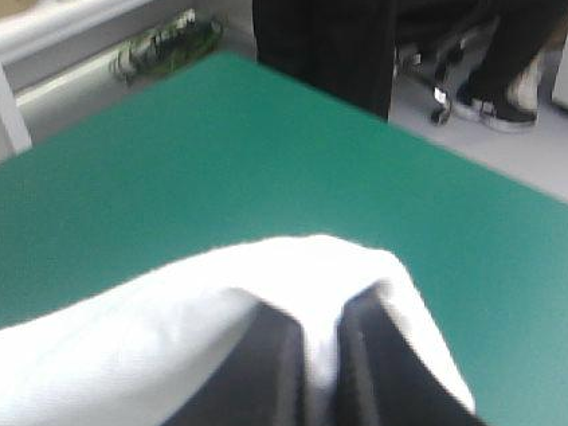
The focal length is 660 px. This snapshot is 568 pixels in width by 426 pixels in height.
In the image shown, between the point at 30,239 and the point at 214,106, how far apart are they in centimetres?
32.3

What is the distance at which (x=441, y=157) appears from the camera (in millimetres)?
876

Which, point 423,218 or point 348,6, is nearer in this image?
point 423,218

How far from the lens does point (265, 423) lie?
0.076 metres

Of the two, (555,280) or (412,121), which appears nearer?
(555,280)

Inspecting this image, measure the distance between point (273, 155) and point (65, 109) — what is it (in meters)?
1.701

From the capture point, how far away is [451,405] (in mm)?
80

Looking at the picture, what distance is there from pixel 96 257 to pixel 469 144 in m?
1.606

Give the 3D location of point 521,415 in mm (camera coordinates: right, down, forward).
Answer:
(214, 181, 611)

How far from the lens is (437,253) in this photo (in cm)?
75.6

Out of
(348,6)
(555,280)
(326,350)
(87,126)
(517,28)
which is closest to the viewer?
(326,350)

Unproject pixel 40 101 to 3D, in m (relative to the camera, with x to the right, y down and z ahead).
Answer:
(-0.877, -0.406, 2.427)

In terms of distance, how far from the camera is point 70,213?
838mm

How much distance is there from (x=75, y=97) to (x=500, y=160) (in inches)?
59.59

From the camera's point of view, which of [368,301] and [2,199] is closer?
[368,301]

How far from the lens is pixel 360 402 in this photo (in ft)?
0.268

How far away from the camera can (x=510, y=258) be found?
0.745 m

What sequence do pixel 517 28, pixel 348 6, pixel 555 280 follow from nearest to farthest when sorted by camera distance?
pixel 555 280 → pixel 348 6 → pixel 517 28

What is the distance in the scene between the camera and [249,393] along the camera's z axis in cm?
8.3

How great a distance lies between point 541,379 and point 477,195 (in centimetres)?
25.6

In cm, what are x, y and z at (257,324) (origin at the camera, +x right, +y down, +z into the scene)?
(-0.4, 1.6, 10.1)

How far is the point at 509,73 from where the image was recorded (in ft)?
6.924

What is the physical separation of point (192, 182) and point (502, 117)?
161.9 cm
